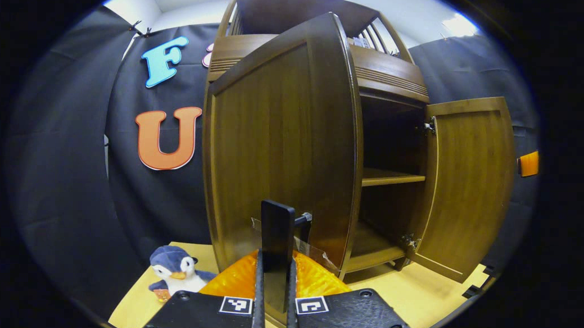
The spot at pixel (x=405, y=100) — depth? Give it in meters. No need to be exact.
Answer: about 0.36 m
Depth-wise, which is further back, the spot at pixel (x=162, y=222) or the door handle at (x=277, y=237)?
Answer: the spot at pixel (x=162, y=222)
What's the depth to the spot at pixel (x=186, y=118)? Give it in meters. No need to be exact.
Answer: about 0.61 m
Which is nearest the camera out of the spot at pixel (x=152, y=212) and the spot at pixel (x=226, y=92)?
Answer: the spot at pixel (x=226, y=92)
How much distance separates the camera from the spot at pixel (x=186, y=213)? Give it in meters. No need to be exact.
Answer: about 0.63 m
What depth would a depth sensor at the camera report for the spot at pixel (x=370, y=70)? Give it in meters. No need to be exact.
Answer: about 0.34 m
